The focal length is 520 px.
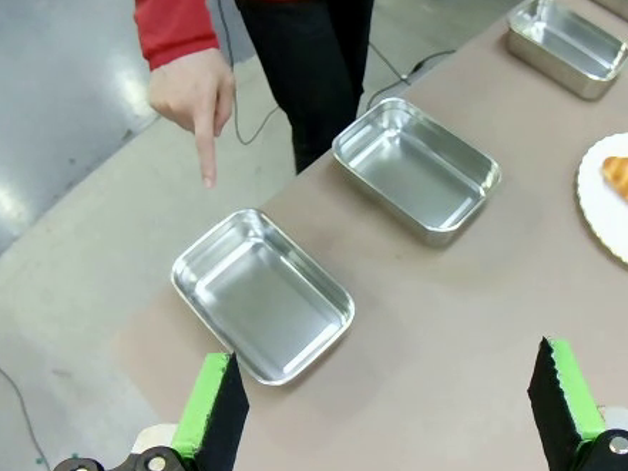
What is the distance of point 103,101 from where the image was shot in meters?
1.98

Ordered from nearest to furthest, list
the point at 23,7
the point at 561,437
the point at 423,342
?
the point at 561,437 < the point at 423,342 < the point at 23,7

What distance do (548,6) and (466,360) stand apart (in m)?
0.60

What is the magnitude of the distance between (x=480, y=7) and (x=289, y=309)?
199.8cm

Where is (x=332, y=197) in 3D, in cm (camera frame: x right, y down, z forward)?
(2.3, -4.7, 63.8)

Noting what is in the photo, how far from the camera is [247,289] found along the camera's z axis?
0.59m

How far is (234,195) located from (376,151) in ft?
3.62

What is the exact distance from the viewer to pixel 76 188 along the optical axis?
5.856ft

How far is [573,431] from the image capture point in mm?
97

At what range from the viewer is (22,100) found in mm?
2056

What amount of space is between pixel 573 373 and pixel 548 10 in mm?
809

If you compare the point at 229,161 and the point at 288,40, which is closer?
the point at 288,40

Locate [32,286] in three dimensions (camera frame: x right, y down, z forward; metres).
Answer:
(-0.981, 0.180, 1.611)

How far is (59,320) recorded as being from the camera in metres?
1.54

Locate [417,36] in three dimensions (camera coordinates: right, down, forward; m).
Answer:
(0.419, -0.820, 1.988)

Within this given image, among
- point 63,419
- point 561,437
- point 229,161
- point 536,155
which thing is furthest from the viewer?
point 229,161

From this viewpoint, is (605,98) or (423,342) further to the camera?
(605,98)

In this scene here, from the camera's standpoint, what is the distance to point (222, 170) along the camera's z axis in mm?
1759

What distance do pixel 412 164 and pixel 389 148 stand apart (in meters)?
0.04

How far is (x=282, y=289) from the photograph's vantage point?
0.58 m

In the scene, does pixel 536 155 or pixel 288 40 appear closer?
pixel 536 155

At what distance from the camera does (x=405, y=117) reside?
64.0cm

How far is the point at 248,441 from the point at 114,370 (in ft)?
3.64
